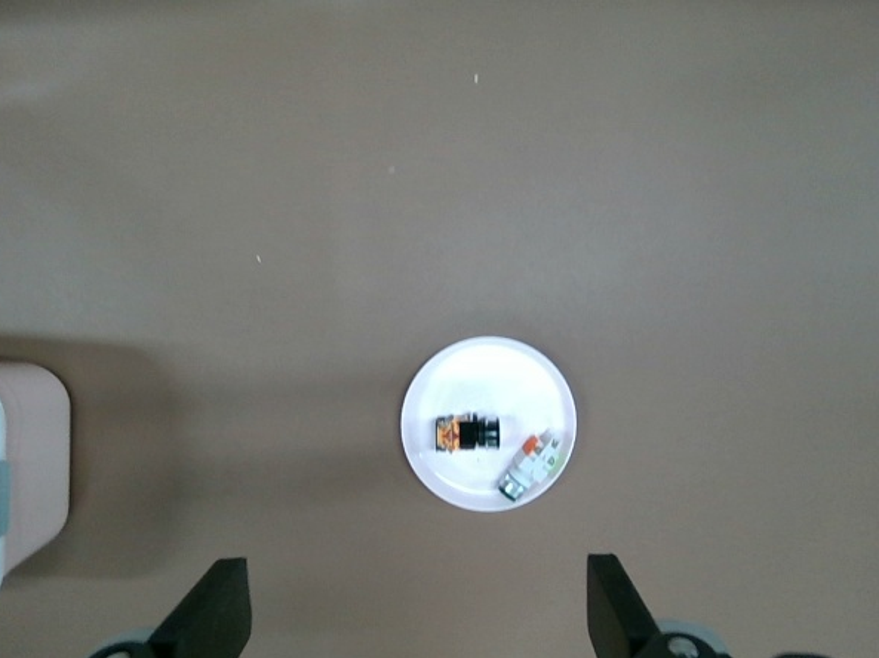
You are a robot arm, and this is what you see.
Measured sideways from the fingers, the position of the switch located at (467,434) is one inch to the right.
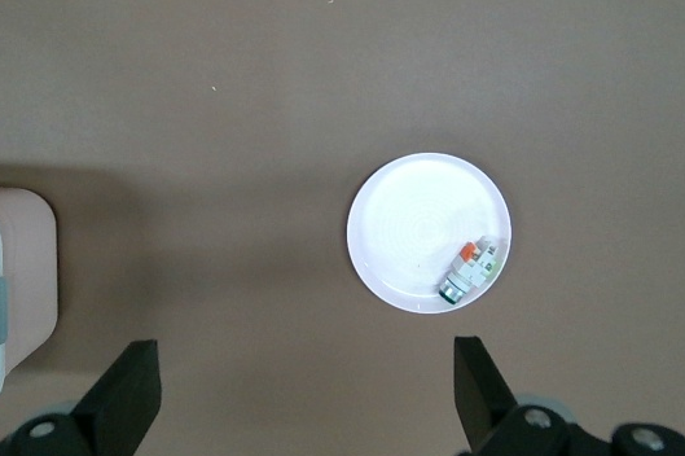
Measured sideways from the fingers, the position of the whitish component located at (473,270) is six inches to the right.
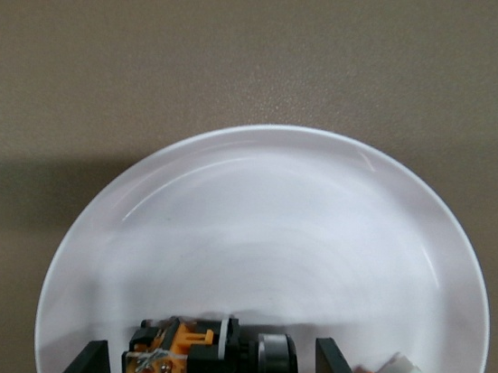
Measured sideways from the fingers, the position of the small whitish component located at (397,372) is three inches to the right.
